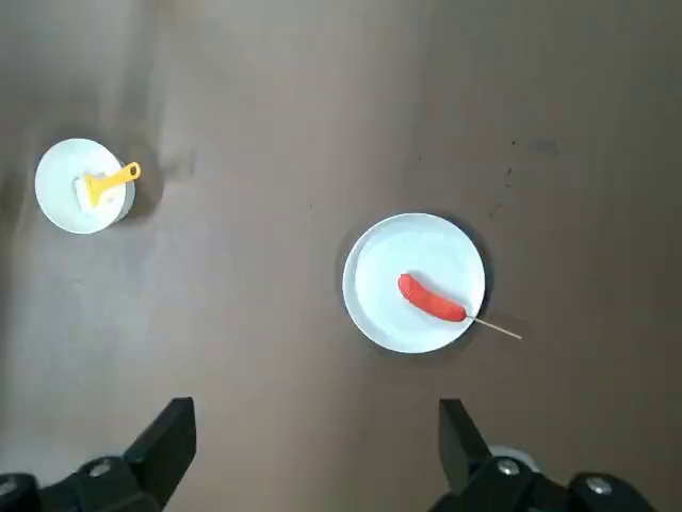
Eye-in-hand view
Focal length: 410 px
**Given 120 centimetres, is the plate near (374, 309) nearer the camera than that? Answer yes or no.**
Yes.

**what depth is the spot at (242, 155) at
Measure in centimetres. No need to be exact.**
The camera is 55 centimetres from the spot at (242, 155).

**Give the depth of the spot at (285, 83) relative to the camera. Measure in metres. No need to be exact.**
It's roughly 0.53 metres from the lens.

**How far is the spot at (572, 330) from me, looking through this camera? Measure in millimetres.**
The spot at (572, 330) sits about 549 millimetres away.

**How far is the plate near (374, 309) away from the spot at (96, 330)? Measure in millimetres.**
My estimate is 392 millimetres.

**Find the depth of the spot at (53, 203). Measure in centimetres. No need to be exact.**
That's 53 centimetres.

